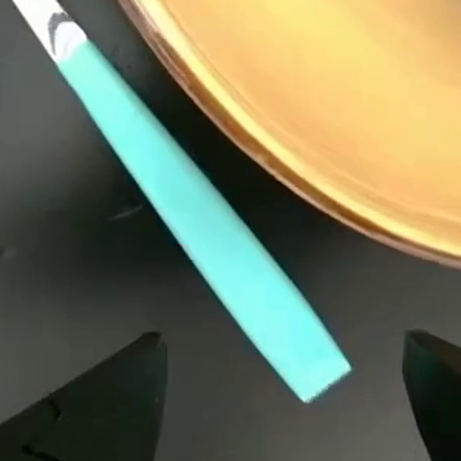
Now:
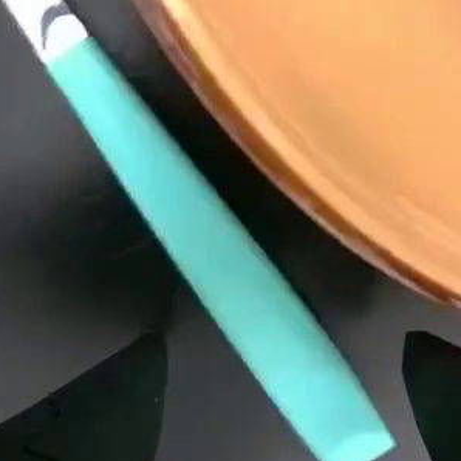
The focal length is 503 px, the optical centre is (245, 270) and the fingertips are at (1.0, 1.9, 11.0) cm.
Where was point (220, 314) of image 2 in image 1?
[205, 263]
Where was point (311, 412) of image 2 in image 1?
[281, 344]
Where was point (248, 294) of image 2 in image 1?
[229, 252]
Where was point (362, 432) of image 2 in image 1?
[324, 358]
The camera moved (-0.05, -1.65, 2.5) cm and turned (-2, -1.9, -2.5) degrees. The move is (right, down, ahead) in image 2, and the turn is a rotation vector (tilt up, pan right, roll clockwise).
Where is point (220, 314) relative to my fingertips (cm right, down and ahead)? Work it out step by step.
Match in image 1: (205, 263)
Lens distortion: small
With the camera's turn undone = (205, 263) rotated by (2, 1.9, 2.5) degrees = (222, 244)
Parallax in y = 244 - 314 = -70 px
Pixels from centre = 244 - 270 = -26 px
Depth = (focal length · move down - pixels from centre · move ahead) / parallax = (503 · (-1.65) - (-26) · 2.5) / (-70) = (-829.95 - (-65)) / (-70) = -764.95 / (-70) = 10.9 cm
Right of the camera = (x - centre x) · depth / focal length = (220 - 245) · 10.9 / 503 = -0.5 cm
Down from the camera = (y - centre y) · depth / focal length = (314 - 270) · 10.9 / 503 = 1.0 cm
From the fingertips = (right, down, depth) - fingertips = (-0.5, 1.0, 10.9) - (1.0, 1.9, 11.0) = (-1.5, -0.9, -0.1) cm
Between the fingers? yes
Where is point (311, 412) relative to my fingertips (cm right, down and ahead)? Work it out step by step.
Match in image 1: (281, 344)
Lens distortion: small
With the camera's turn undone = (281, 344) rotated by (2, 1.9, 2.5) degrees = (295, 328)
Parallax in y = 328 - 412 = -84 px
Pixels from centre = 328 - 270 = 58 px
Depth = (focal length · move down - pixels from centre · move ahead) / parallax = (503 · (-1.65) - 58 · 2.5) / (-84) = (-829.95 - 145) / (-84) = -974.95 / (-84) = 11.6 cm
Right of the camera = (x - centre x) · depth / focal length = (311 - 245) · 11.6 / 503 = 1.5 cm
Down from the camera = (y - centre y) · depth / focal length = (412 - 270) · 11.6 / 503 = 3.3 cm
From the fingertips = (right, down, depth) - fingertips = (1.5, 3.3, 11.6) - (1.0, 1.9, 11.0) = (0.5, 1.4, 0.6) cm
Between the fingers? maybe
